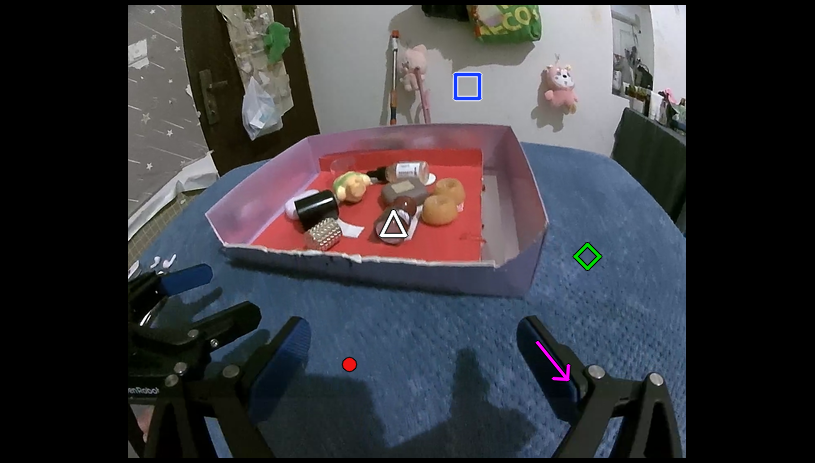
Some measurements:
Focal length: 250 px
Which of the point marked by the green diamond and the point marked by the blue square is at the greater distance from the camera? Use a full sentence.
Of the pair the point marked by the green diamond and the point marked by the blue square, the one farther out is the point marked by the blue square.
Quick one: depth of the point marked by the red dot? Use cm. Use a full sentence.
The point marked by the red dot lies at roughly 14.6 centimeters from the camera.
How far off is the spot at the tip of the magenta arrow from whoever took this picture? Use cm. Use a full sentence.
The depth of the spot at the tip of the magenta arrow is 5.8 centimeters.
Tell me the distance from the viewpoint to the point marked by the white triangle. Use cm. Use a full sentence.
The range from the camera to the point marked by the white triangle is 21.9 centimeters.
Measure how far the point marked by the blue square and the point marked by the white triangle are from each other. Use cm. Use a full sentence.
Going straight from the point marked by the blue square to the point marked by the white triangle covers 122.4 centimeters.
